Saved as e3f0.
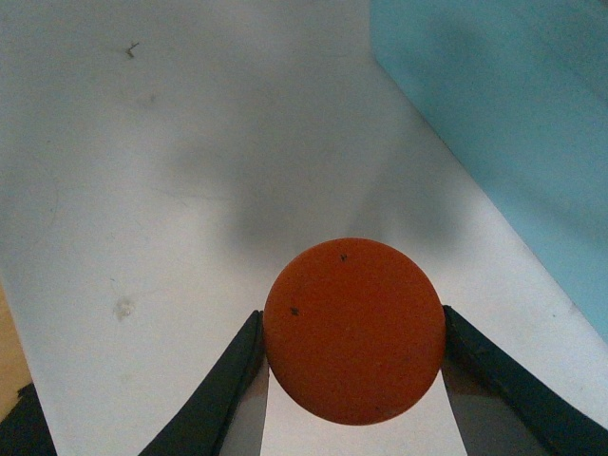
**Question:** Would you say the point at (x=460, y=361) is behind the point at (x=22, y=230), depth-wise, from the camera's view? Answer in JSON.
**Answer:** {"result": false}

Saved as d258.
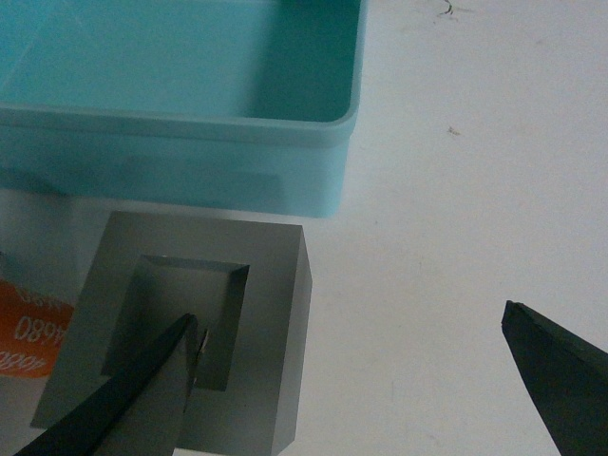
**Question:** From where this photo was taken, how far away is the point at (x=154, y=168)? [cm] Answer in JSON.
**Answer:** {"result_cm": 21.8}

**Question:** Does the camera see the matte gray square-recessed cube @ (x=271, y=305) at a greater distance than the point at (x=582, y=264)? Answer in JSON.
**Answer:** {"result": false}

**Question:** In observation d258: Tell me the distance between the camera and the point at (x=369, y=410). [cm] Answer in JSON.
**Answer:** {"result_cm": 20.8}

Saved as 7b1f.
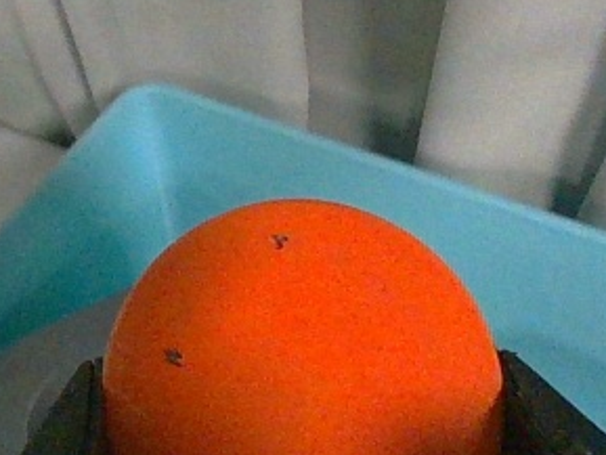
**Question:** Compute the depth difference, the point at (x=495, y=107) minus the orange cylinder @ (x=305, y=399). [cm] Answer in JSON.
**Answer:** {"result_cm": 19.9}

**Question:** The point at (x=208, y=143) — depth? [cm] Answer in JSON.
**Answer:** {"result_cm": 34.9}

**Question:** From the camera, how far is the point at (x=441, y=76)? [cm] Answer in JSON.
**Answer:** {"result_cm": 28.3}

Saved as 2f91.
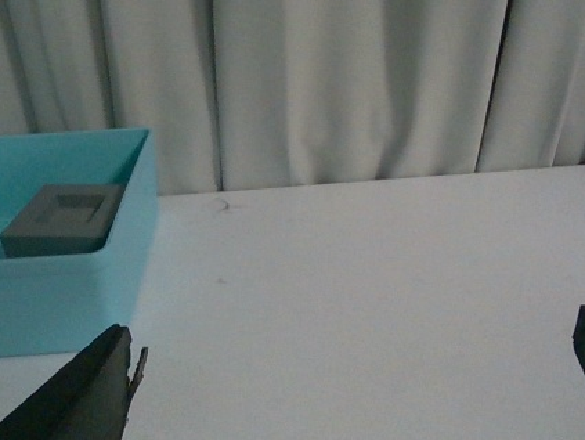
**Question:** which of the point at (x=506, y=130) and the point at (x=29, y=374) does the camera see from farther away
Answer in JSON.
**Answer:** {"result": "point at (x=506, y=130)"}

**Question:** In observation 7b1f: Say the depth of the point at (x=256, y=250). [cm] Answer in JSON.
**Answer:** {"result_cm": 9.5}

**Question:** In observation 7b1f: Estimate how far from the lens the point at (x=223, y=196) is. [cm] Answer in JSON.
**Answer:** {"result_cm": 36.8}

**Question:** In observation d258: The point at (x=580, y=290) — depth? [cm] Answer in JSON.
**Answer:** {"result_cm": 22.8}

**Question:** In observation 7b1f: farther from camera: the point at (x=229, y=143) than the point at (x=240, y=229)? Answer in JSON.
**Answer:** {"result": true}

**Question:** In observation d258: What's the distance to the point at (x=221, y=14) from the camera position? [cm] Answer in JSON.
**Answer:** {"result_cm": 35.2}

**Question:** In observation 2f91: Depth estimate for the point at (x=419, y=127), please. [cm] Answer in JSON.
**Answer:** {"result_cm": 66.4}

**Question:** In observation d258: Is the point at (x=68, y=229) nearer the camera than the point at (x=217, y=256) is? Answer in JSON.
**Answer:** {"result": false}

